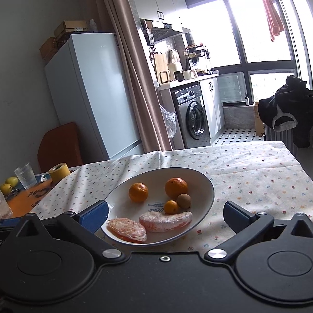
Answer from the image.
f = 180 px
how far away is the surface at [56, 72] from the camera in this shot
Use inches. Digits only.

43.0

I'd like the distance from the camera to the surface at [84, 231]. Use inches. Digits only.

2.8

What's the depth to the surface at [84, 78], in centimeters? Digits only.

96.9

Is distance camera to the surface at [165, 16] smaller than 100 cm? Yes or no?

No.

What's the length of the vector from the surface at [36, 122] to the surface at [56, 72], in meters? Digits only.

0.436

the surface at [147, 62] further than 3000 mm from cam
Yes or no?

No.

